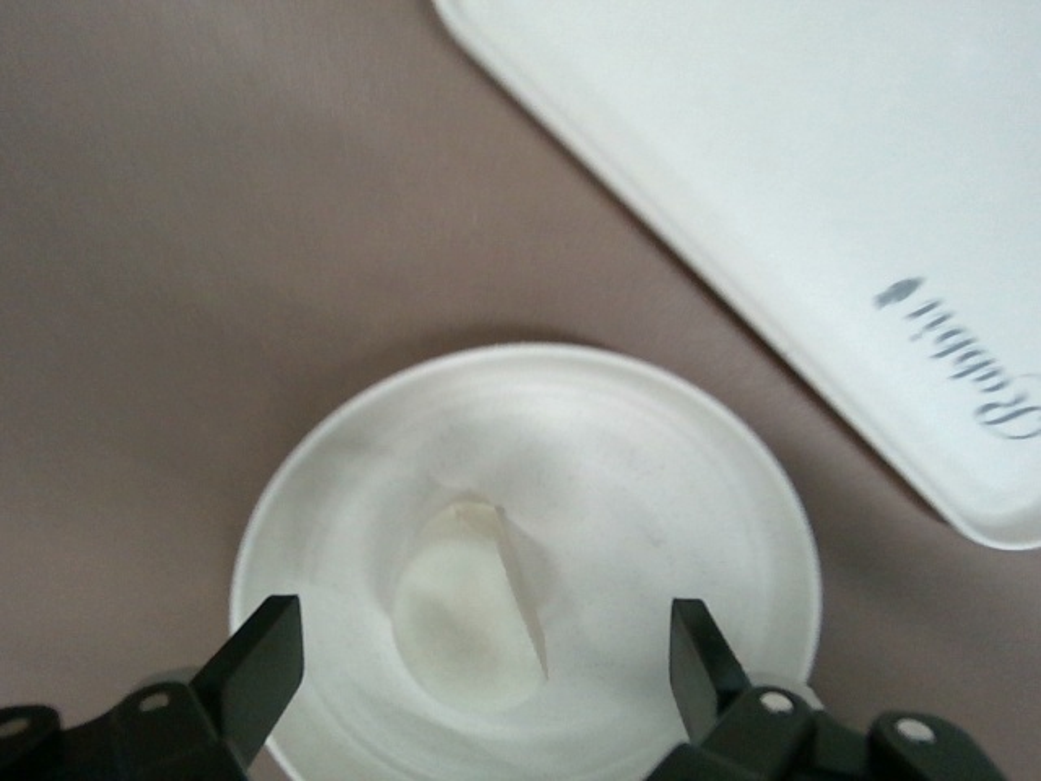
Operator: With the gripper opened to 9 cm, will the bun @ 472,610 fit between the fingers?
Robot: yes
